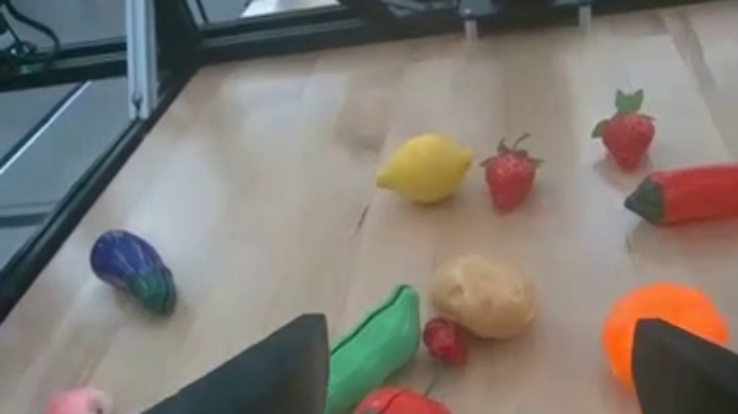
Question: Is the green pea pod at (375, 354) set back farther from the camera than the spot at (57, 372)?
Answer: nope

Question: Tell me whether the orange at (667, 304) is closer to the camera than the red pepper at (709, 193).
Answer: yep

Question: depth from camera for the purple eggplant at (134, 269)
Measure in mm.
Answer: ~390 mm

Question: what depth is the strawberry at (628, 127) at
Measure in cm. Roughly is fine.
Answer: ~40 cm

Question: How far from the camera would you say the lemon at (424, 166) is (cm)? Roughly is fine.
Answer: ~40 cm

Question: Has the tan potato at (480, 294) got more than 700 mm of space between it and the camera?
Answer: nope

